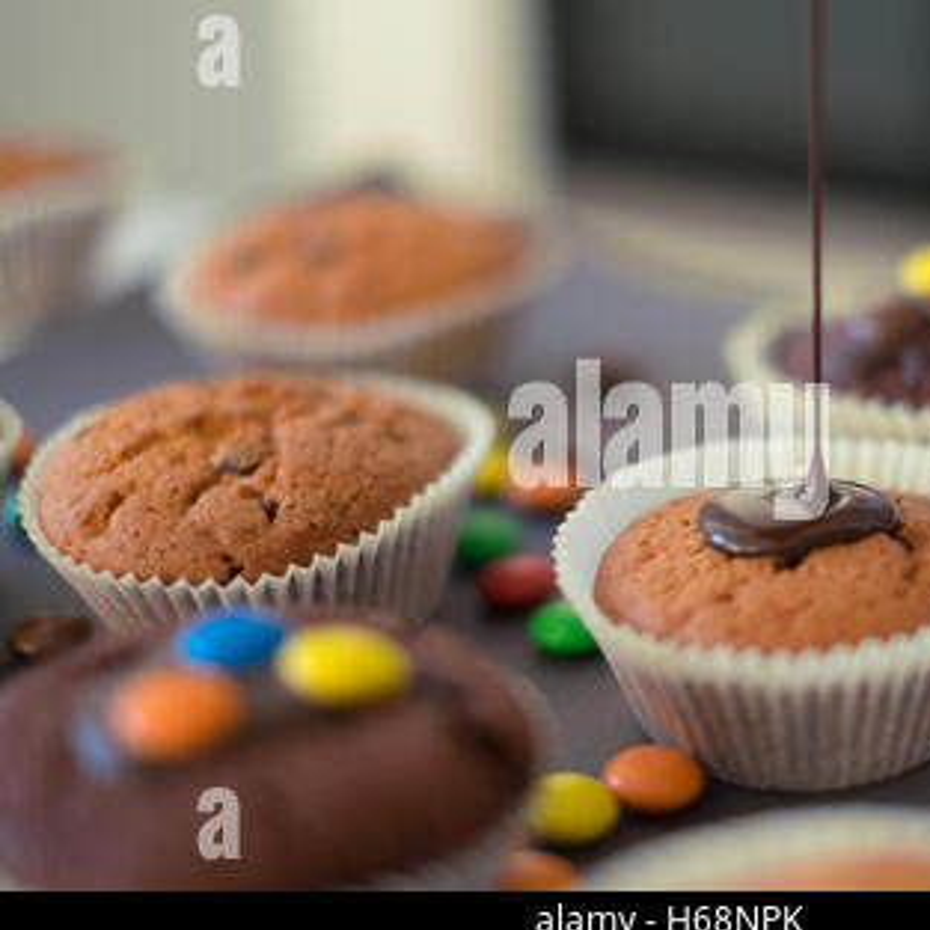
Which would the camera see as farther away: the orange candy button at (x=173, y=714) or the chocolate muffin at (x=236, y=476)? -> the chocolate muffin
What's the physical length of the orange candy button at (x=173, y=714)? -> 1.5 cm
How much length does the chocolate muffin at (x=236, y=476) have? -> 6.4 cm
